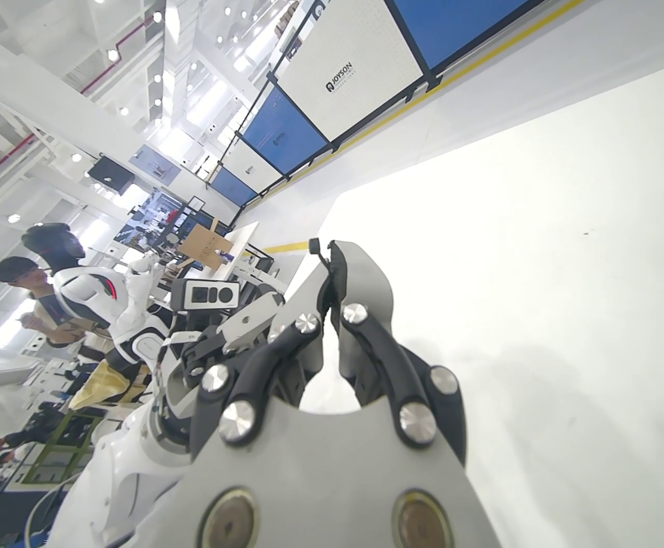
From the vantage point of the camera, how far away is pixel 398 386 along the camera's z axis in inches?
2.66

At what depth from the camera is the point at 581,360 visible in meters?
0.201

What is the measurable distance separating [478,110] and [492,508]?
2170 mm

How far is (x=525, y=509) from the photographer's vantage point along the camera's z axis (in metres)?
0.180

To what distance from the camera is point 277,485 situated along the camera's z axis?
5.2cm

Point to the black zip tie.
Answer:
[315,245]

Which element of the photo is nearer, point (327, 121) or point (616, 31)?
point (616, 31)

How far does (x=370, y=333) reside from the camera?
84mm

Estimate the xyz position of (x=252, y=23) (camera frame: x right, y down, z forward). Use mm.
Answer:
(-1700, -4160, 4101)

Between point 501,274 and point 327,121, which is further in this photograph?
point 327,121

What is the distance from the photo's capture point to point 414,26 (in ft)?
6.939

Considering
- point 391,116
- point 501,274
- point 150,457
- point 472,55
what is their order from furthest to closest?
point 391,116 → point 472,55 → point 501,274 → point 150,457

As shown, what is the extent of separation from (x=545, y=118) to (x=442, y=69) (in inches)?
105.20

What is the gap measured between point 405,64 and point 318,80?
1.032 m

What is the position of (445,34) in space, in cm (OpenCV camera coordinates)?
(88.3, -202.0, 209.5)

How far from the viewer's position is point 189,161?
4934 mm

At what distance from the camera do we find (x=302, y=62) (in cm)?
265.1

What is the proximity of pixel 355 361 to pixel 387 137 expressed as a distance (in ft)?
9.172
